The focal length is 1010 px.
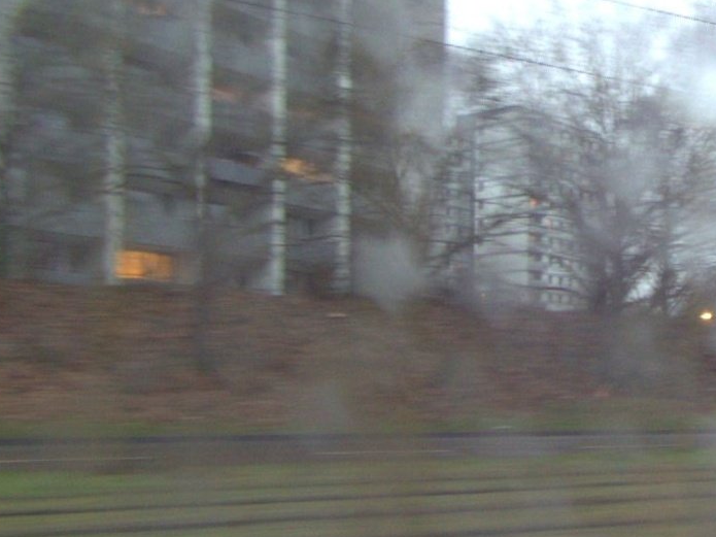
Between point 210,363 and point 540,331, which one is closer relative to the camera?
point 210,363

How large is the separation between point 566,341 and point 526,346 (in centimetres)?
169

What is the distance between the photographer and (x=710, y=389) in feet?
101

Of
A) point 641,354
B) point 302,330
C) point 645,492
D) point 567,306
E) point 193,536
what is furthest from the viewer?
point 567,306

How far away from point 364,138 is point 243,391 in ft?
66.1

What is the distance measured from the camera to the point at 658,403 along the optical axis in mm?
29250

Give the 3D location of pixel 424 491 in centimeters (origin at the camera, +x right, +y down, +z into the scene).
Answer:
(75, 239, 1125)

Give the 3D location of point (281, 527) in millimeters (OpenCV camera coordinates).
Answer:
(-629, 2085, 8595)

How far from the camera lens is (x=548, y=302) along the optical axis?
1387 inches

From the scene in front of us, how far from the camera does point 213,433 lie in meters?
22.5

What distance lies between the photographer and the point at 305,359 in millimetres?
26796

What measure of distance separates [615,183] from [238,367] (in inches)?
661

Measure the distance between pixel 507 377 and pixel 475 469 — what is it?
15203 mm

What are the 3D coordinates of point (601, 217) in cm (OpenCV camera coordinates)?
(742, -152, 3054)

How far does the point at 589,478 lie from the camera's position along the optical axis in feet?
39.9

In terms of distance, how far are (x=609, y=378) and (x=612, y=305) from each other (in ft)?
19.5

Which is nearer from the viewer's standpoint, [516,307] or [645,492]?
[645,492]

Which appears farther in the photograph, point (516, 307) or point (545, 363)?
point (516, 307)

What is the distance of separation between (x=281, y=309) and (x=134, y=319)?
4191 millimetres

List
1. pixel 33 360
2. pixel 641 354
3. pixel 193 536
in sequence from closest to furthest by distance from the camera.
pixel 193 536, pixel 33 360, pixel 641 354

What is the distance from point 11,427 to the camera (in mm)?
21523

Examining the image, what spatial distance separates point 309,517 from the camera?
9.07 m

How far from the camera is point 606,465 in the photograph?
14125mm
